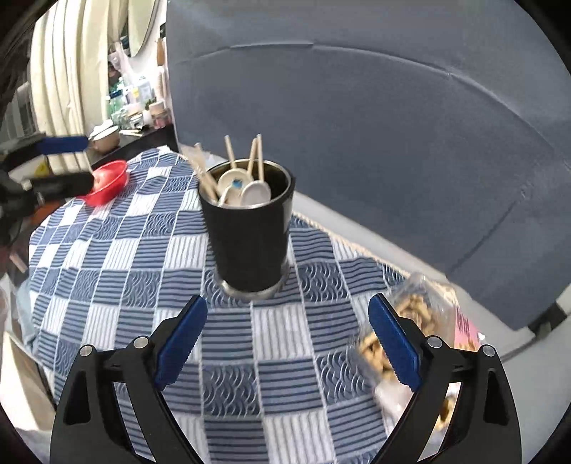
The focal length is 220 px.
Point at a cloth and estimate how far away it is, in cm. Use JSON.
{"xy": [270, 386], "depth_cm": 21.9}
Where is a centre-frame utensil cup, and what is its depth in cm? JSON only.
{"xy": [248, 237], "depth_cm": 22.0}
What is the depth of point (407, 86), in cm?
20.5
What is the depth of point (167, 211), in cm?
42.8
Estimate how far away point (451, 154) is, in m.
0.217
